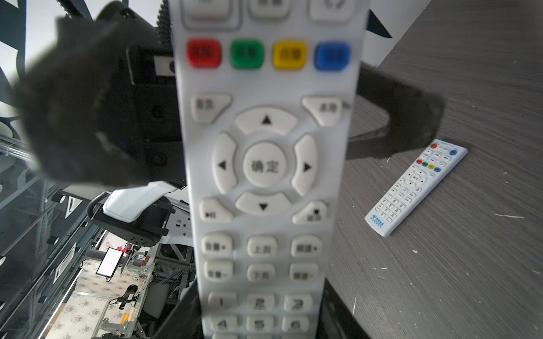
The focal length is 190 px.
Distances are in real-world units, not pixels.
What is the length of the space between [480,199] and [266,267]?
1.231ft

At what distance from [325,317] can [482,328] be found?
0.32m

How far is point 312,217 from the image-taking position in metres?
0.06

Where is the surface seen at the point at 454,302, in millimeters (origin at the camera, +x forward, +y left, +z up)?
(256, -263, -164)

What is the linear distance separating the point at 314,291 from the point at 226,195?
4.8 centimetres

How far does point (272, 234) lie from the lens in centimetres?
6.5

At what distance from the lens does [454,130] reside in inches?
13.08

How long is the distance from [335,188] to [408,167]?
415mm

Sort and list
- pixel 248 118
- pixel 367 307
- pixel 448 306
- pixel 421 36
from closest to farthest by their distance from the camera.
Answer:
pixel 248 118 → pixel 448 306 → pixel 367 307 → pixel 421 36

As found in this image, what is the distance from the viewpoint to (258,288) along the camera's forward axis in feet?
0.23

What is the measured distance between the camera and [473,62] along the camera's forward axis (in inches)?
13.72

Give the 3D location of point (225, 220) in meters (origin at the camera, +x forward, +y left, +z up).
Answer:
(0.063, 0.011, -0.015)

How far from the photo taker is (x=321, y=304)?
0.252 ft

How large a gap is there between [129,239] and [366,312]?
0.47m

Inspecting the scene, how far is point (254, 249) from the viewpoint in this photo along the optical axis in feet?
0.22

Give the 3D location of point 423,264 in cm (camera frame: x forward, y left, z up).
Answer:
(29.7, -25.8, -13.6)

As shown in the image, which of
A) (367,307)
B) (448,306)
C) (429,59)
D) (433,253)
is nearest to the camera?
(448,306)

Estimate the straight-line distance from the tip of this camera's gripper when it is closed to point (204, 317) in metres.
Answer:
0.03

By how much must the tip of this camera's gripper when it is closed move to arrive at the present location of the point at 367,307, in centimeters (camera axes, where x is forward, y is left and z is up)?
(24.4, -19.4, -17.6)

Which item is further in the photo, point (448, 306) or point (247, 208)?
point (448, 306)

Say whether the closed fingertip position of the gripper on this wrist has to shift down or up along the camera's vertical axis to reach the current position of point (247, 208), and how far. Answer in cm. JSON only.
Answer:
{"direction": "up", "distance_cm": 3.9}

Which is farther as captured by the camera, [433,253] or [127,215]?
[127,215]

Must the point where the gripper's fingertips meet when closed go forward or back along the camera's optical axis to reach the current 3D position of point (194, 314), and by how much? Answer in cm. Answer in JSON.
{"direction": "back", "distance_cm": 2.2}

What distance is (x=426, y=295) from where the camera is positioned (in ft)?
0.92

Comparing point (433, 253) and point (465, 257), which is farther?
point (433, 253)

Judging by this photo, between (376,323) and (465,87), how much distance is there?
420mm

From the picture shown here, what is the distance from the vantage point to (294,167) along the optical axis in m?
0.06
